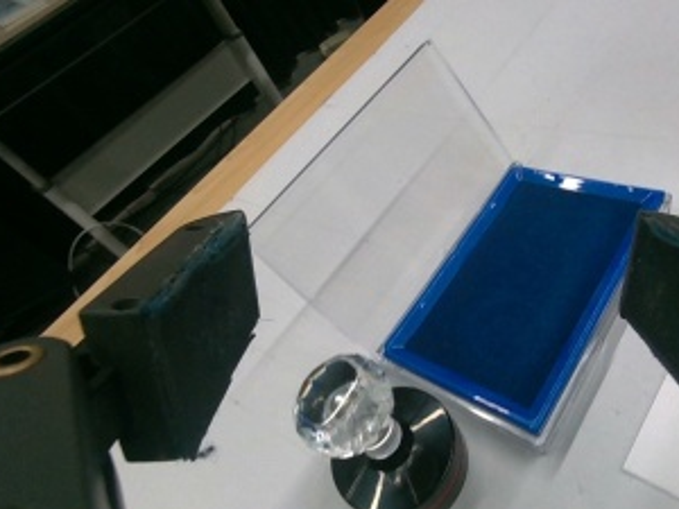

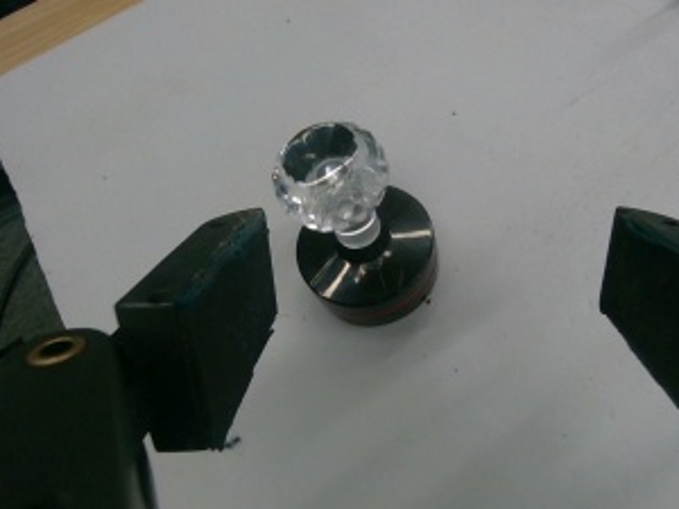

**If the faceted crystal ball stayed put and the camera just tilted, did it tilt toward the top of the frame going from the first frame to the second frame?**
No

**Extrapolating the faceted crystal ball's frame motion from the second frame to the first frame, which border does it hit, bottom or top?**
Bottom

